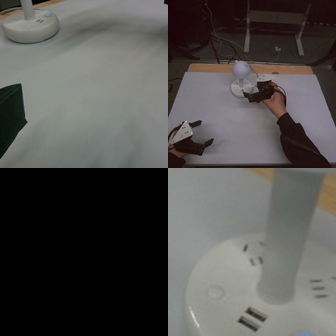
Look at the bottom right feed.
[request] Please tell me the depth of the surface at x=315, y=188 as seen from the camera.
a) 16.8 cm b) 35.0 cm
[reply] a)
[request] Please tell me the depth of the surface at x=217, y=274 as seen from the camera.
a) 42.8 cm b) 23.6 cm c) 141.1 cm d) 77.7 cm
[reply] b)
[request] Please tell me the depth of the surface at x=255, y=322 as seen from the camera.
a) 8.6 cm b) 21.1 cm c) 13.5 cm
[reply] b)
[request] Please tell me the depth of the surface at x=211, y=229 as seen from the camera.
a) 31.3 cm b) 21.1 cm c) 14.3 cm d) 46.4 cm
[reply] a)
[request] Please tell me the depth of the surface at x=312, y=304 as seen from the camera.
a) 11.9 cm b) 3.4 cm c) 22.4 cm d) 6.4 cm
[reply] c)
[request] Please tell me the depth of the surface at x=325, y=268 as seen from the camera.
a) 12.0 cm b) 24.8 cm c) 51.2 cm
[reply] b)
